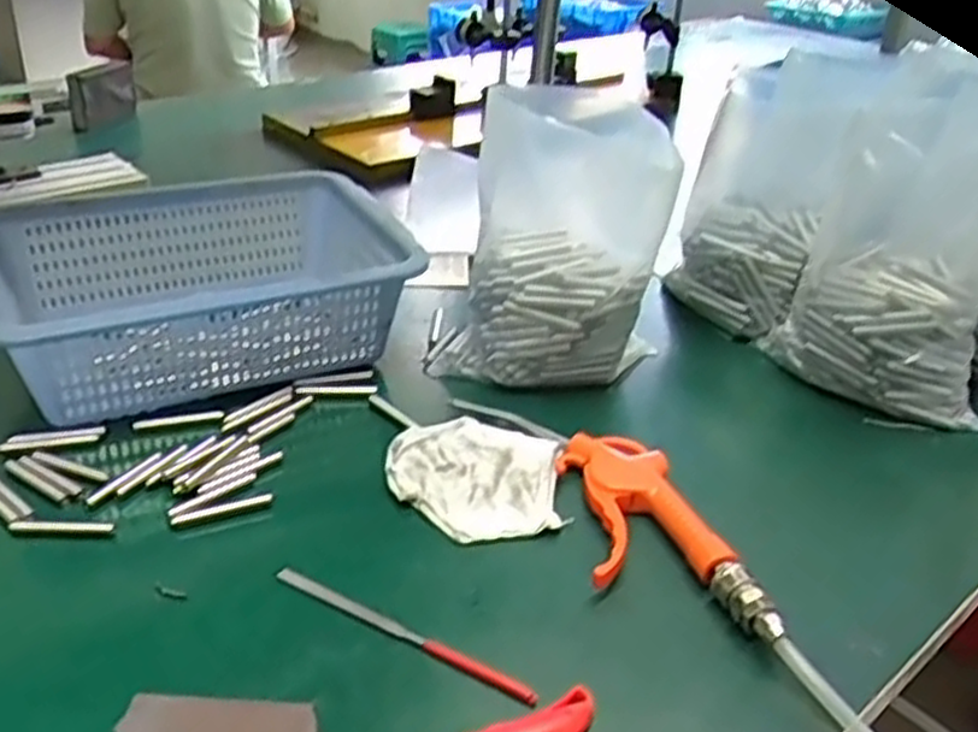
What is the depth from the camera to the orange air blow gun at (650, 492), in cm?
52.5
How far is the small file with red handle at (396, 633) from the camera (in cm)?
46.7
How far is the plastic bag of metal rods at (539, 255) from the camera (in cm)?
66.0
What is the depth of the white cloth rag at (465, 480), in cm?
57.6
